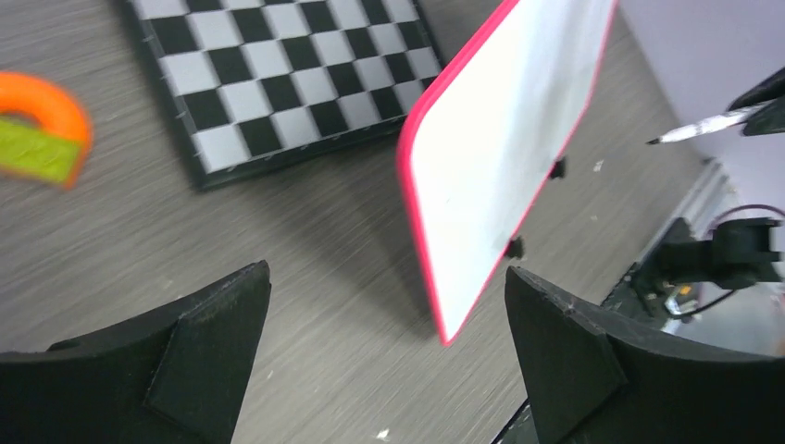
<question>Check the distance from my fingertips to the marker at pixel <728, 119>. (Unit: millimeters)</question>
<answer>Distance is 254 mm.</answer>
